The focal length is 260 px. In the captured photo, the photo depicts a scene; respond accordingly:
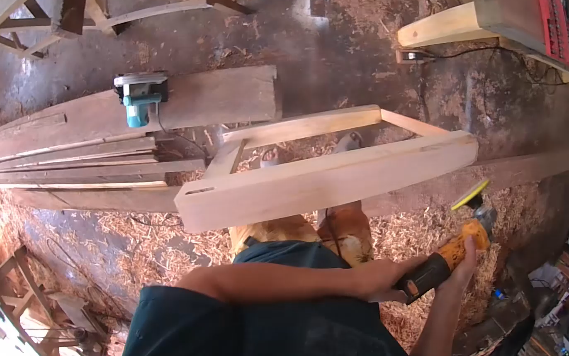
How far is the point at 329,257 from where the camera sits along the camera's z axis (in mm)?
500

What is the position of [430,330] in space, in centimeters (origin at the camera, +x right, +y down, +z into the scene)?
(26.3, 28.9, 35.1)

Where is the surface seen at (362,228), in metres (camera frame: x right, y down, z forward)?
(0.212, 0.141, 0.668)

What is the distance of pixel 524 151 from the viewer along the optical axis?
4.928 feet

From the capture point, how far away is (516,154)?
1.460 metres

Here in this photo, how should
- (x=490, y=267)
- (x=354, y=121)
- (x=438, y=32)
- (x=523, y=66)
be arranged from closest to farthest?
(x=438, y=32) < (x=354, y=121) < (x=523, y=66) < (x=490, y=267)

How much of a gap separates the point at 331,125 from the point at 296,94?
0.249 metres

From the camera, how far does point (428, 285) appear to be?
0.398 m

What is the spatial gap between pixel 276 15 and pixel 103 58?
0.980 m

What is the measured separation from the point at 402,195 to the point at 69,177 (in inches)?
80.39

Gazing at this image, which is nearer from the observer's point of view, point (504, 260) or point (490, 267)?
point (490, 267)

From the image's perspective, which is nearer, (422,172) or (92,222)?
(422,172)

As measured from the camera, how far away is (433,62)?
46.08 inches

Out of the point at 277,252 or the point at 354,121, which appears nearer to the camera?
the point at 277,252

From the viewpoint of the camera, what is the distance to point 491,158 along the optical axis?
4.538 feet

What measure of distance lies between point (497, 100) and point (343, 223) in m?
1.599

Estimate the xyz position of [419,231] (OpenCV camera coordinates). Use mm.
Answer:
(880, 368, 1484)

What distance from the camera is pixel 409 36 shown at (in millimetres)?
969

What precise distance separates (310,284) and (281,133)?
85.9 centimetres

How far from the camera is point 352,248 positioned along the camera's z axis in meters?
0.591

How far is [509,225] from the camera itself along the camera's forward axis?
67.70 inches

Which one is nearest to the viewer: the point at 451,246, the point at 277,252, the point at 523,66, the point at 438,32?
the point at 451,246

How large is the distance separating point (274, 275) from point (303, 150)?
94.9cm
